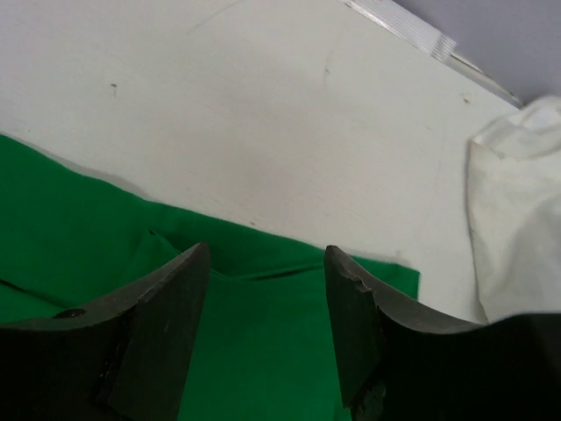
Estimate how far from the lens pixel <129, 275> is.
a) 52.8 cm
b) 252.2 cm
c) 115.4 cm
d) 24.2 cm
d) 24.2 cm
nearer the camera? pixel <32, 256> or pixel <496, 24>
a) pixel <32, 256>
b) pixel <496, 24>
a) pixel <32, 256>
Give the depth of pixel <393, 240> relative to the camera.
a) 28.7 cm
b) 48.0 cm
a) 28.7 cm
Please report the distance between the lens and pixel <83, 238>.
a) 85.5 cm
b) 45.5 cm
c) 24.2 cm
c) 24.2 cm
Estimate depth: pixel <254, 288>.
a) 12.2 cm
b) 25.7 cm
b) 25.7 cm
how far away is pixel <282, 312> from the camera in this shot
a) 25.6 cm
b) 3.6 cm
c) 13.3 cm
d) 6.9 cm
a) 25.6 cm
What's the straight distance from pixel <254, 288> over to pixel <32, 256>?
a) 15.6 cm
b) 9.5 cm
a) 15.6 cm
